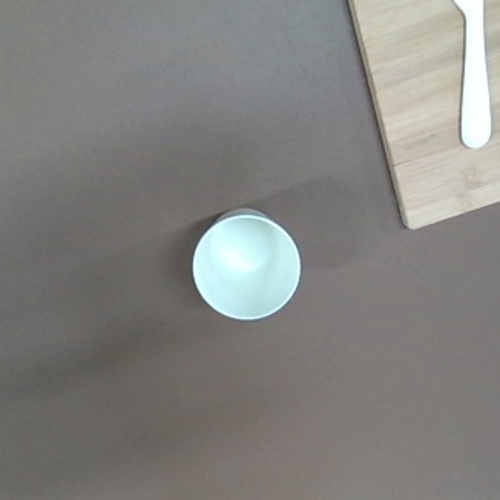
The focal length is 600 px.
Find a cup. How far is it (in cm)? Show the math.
Location: (247, 259)
Endpoints: (208, 304), (282, 230)
Apparent size = √((282 − 208)² + (304 − 230)²) = 105 px
True size ≈ 7.7 cm
Depth = focal length × true size ÷ apparent size = 600 × 7.7 ÷ 105 = 44.0 cm
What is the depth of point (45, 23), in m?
0.428
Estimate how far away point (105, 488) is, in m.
0.576
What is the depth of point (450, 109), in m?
0.450
